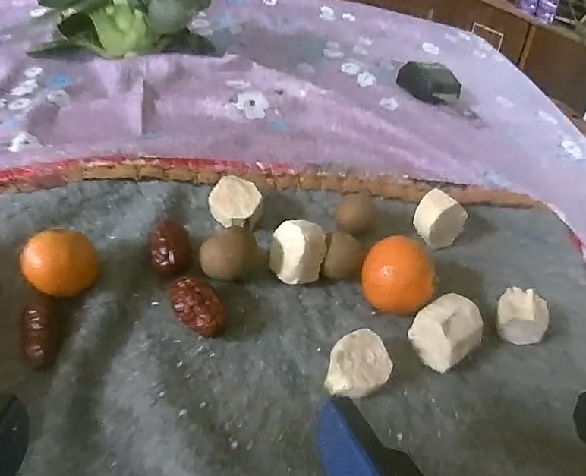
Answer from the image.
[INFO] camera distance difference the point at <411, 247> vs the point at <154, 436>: 5.4 cm
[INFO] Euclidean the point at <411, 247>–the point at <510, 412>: 8.8 cm
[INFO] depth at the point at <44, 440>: 13.2 cm
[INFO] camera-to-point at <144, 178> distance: 23.9 cm
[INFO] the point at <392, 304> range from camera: 19.9 cm
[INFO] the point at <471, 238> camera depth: 26.6 cm
